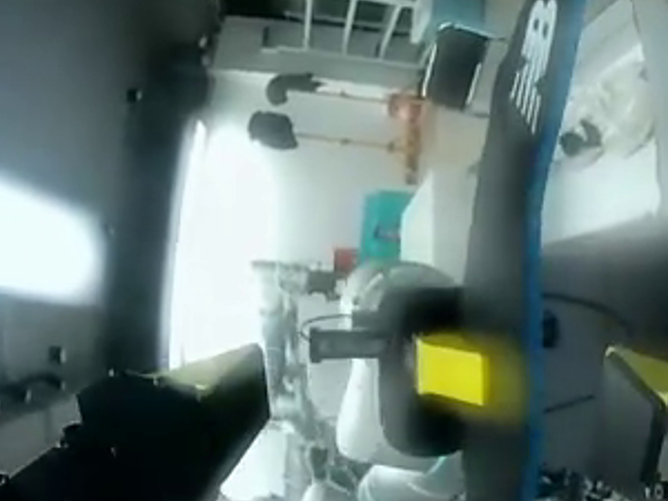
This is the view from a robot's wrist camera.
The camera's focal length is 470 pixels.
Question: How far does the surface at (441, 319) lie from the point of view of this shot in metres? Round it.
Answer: 0.3

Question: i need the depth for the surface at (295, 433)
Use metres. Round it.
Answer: 1.8

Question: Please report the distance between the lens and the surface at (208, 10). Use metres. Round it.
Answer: 4.7

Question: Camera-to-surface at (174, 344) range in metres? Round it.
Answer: 4.5

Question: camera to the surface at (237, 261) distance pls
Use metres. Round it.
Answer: 4.6

